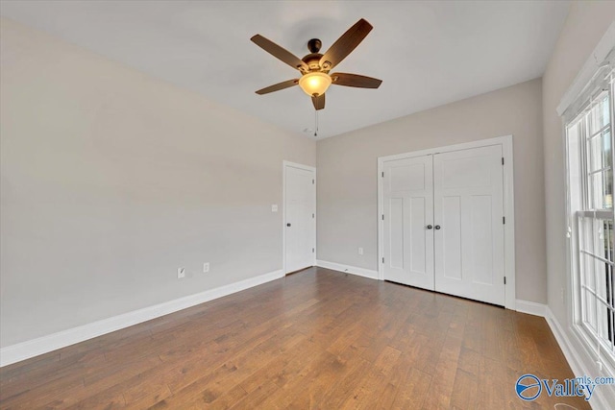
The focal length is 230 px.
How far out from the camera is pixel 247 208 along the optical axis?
3.44 meters

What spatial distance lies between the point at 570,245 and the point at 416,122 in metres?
2.27

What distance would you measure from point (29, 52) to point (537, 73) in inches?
186

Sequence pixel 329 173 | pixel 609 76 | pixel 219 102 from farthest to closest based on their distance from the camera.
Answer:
pixel 329 173, pixel 219 102, pixel 609 76

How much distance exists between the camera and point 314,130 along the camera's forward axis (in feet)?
13.4

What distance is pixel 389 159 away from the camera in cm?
365

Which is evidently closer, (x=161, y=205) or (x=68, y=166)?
(x=68, y=166)

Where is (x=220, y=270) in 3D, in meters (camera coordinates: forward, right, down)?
(3.08, -1.18, 0.89)

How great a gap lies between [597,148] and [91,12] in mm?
3704

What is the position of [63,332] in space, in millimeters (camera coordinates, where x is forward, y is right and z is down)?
(1960, -2102, 1103)

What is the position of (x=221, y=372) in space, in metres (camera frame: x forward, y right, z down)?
(1.67, -0.63, 1.23)

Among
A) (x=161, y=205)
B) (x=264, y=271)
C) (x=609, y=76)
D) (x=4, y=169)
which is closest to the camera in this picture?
(x=609, y=76)

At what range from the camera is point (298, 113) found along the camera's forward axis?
11.2 feet

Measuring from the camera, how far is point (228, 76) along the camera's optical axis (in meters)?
2.49

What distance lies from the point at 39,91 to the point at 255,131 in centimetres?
220

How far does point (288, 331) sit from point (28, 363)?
2.02 m

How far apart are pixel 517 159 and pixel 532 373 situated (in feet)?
7.00

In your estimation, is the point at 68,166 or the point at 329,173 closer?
the point at 68,166

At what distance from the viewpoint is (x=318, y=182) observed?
4648 mm

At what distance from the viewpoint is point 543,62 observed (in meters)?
2.23

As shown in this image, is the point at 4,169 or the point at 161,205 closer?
the point at 4,169

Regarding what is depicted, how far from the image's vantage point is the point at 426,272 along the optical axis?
3.25 metres

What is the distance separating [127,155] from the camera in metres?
2.33
